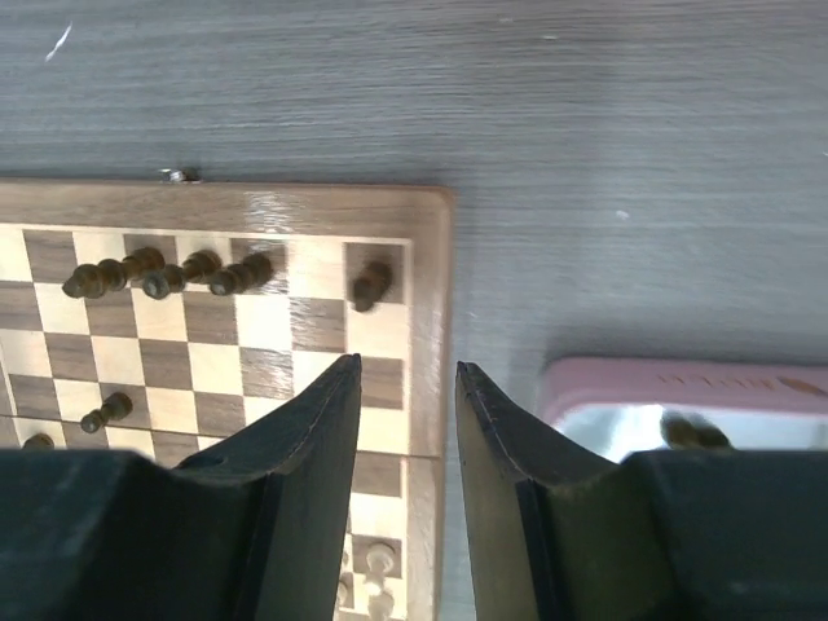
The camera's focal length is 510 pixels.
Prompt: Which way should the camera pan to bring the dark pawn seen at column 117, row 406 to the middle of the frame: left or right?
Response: left

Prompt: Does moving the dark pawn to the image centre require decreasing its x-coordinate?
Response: no

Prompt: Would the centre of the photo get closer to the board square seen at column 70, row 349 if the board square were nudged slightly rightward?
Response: yes

